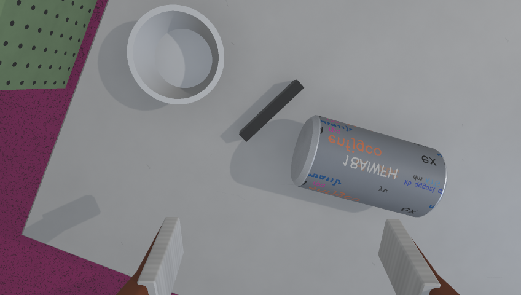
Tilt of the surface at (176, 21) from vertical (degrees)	16
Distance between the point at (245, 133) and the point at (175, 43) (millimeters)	104
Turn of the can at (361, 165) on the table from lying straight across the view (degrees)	16
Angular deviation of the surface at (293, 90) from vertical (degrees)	90
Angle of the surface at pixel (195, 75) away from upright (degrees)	90
